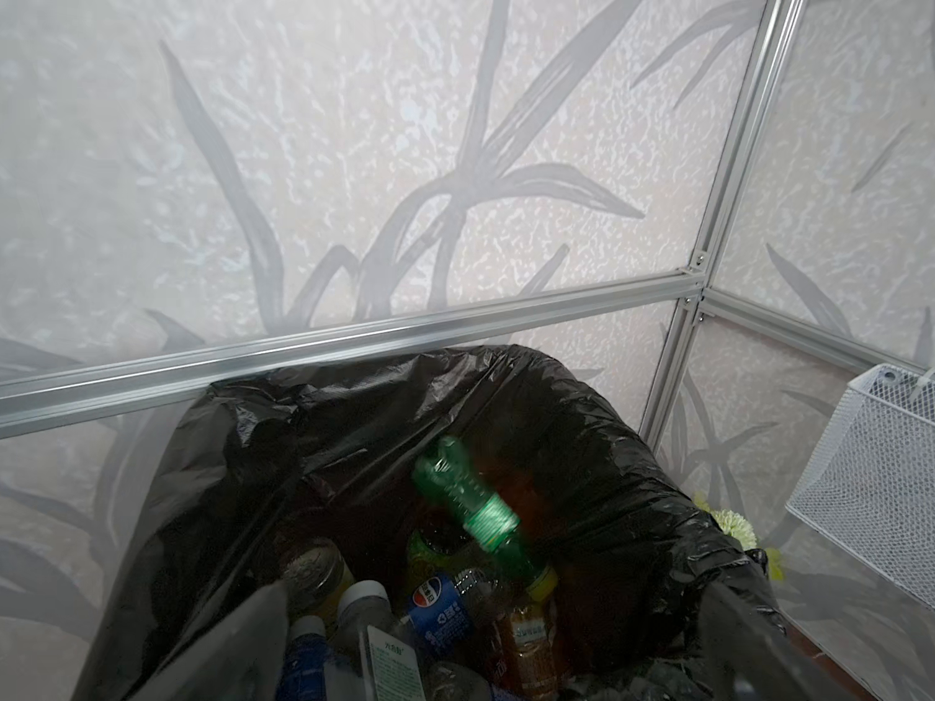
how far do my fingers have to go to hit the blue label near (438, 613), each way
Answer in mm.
left by 43 mm; down by 248 mm; forward by 173 mm
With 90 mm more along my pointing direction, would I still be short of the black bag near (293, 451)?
yes
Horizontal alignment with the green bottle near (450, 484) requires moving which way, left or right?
left
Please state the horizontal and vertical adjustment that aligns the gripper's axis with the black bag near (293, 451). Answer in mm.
left by 158 mm; down by 119 mm
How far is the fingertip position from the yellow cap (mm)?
approximately 292 mm
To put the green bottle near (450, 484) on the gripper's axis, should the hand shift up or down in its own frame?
down
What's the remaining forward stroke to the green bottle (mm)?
approximately 229 mm
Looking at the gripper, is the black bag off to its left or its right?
left
